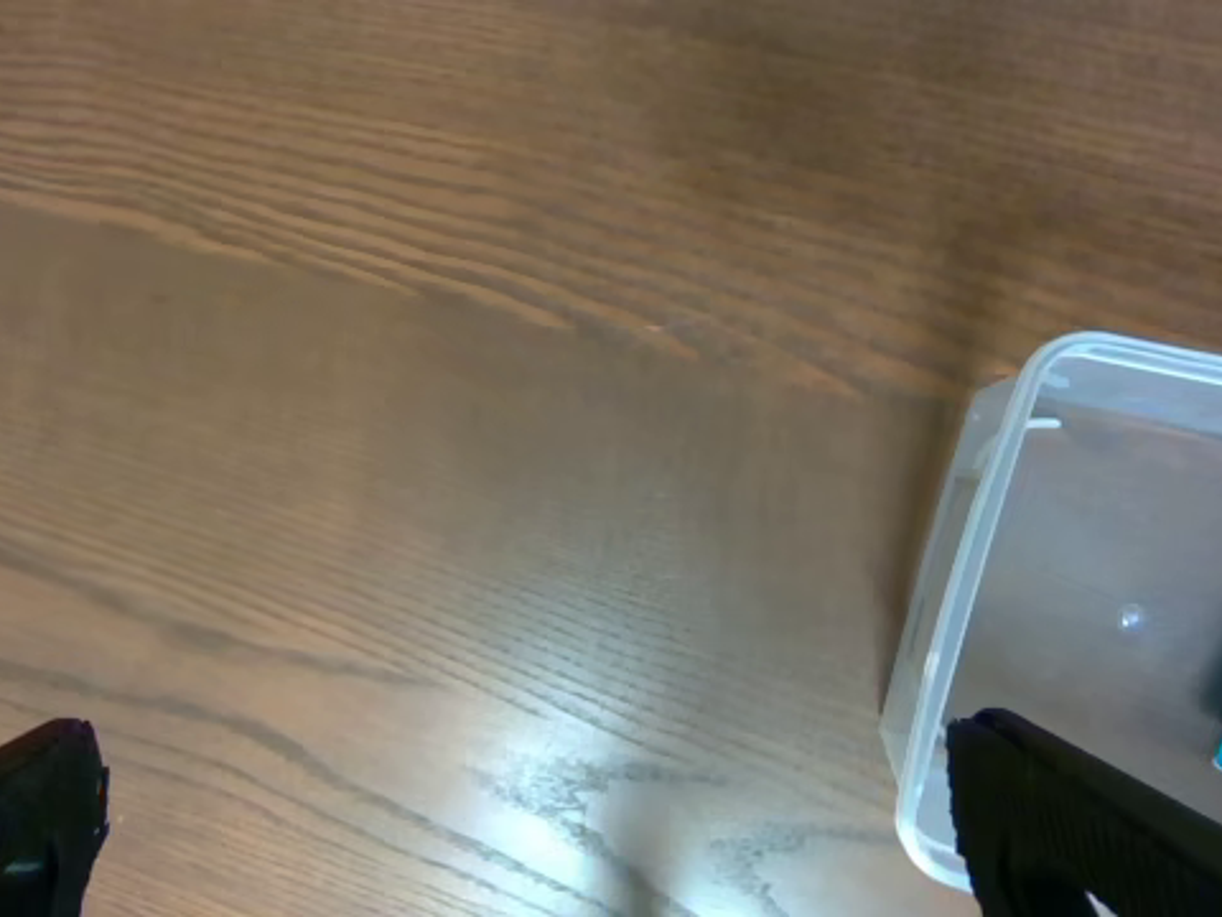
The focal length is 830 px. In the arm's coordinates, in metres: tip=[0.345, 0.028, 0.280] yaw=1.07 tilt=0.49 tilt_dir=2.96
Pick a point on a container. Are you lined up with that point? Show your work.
Container: pixel (1149, 505)
Where the gripper would land: (658, 539)
Error right in the image ≈ 0.205 m
Error up in the image ≈ 0.019 m
Image right, in the arm's axes = (cos(yaw), sin(yaw)) = (cos(1.07), sin(1.07)) = (0.480, 0.877)
Image up, in the arm's axes = (-sin(yaw), cos(yaw)) = (-0.877, 0.480)
Move = error right × image right + error up × image up = 0.205 × (0.480, 0.877) + 0.019 × (-0.877, 0.480) = (0.082, 0.189) m
Goal = tip + move = (0.345, 0.028) + (0.082, 0.189) = (0.427, 0.217) m
Distance to move = √(0.082² + 0.189²) = 0.206 m
Lined up (within 0.02 m)? 0.206 ≥ 0.02, so no
